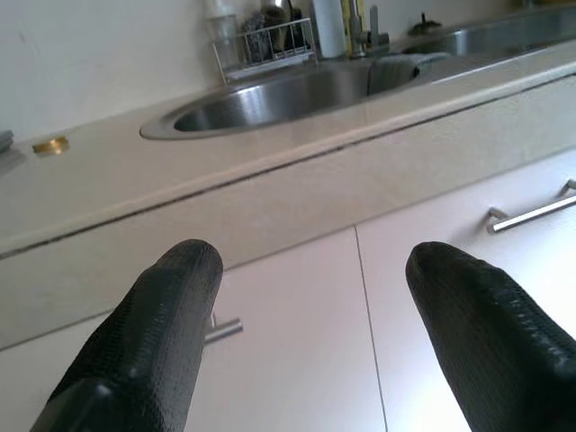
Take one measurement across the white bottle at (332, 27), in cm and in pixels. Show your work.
True size ≈ 5.1 cm
Endpoints: (318, 29), (343, 26)
Size in pixels = √((343 - 318)² + (29 - 26)²) = 25 px
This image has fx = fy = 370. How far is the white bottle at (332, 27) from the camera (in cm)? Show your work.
Depth = focal length · true size / size in pixels = 370 · 5.1 / 25 = 75.5 cm
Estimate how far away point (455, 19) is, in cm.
87.7
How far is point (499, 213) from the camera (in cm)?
35.8
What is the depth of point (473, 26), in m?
0.785
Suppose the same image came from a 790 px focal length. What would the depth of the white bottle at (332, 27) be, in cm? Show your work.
Depth = focal length · true size / size in pixels = 790 · 5.1 / 25 = 161.2 cm
